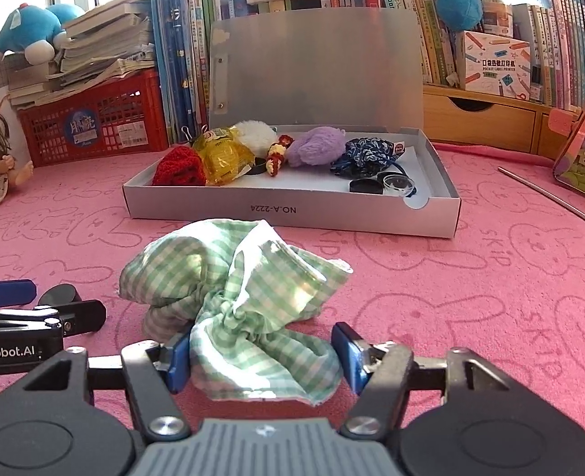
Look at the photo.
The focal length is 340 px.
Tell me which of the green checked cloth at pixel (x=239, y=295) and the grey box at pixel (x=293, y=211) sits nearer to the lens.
The green checked cloth
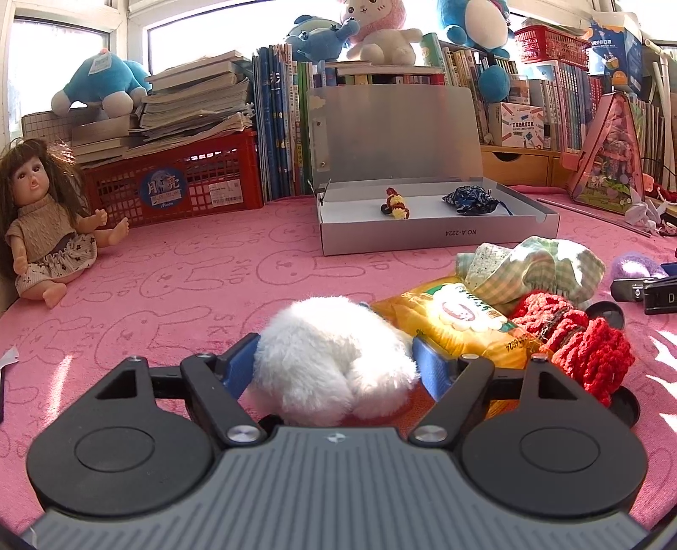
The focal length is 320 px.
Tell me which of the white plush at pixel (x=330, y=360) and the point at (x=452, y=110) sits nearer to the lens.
The white plush at pixel (x=330, y=360)
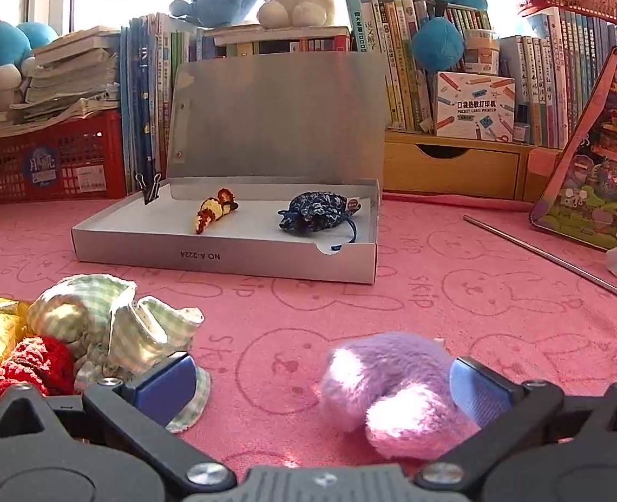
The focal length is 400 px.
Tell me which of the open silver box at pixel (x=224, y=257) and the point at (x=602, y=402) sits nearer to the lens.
The point at (x=602, y=402)
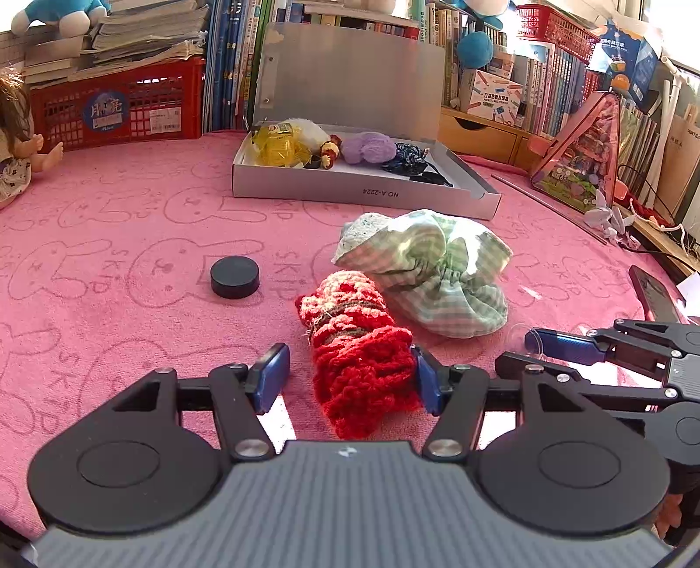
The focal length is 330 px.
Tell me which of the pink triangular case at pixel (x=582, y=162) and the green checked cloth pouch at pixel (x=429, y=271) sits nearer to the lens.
The green checked cloth pouch
